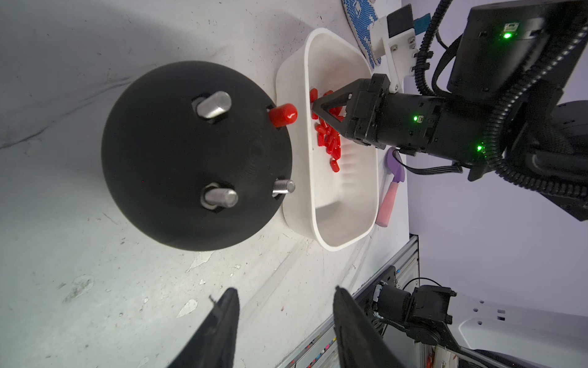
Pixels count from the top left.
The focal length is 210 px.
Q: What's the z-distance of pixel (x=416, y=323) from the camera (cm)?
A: 36.9
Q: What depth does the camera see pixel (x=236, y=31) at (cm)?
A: 23.3
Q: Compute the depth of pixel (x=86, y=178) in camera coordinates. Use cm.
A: 14.9
